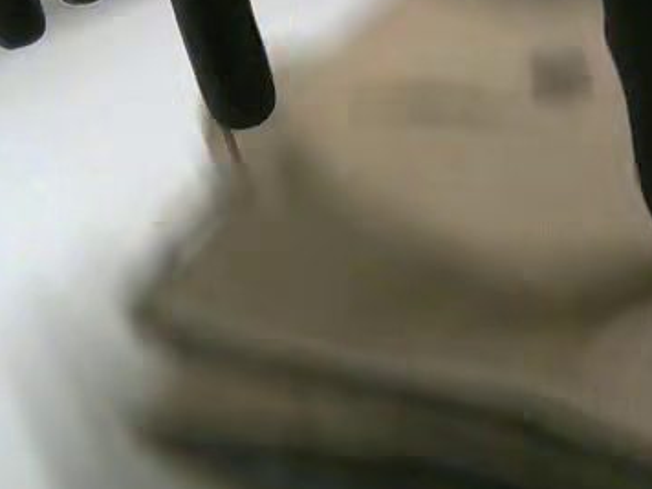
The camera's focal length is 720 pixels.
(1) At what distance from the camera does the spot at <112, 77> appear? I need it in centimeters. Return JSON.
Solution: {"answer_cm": 35.4}
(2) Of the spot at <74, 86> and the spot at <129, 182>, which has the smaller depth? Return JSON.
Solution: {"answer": "spot at <129, 182>"}
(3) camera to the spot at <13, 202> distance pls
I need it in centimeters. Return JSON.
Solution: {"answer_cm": 27.4}
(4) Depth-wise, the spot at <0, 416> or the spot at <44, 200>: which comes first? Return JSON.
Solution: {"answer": "spot at <0, 416>"}
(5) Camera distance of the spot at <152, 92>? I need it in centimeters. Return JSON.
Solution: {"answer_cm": 33.1}
